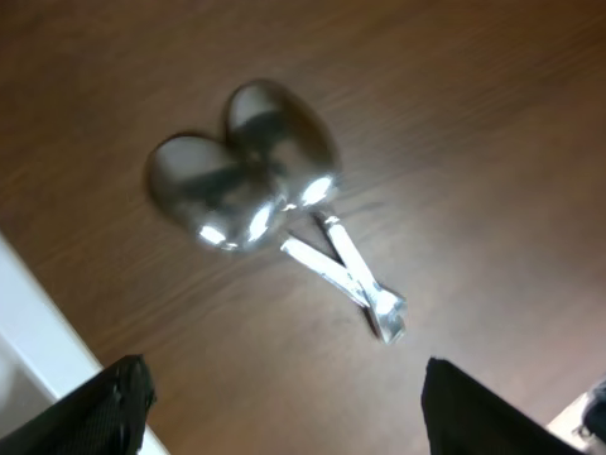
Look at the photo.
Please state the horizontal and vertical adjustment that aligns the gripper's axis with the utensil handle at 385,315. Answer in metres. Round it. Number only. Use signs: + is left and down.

(-0.07, 0.09)

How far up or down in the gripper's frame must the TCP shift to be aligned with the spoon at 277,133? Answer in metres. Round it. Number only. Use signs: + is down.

-0.03

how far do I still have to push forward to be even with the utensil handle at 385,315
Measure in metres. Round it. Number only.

0.15

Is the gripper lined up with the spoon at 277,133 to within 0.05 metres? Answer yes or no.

yes

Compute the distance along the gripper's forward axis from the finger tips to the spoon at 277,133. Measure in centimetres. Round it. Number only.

12

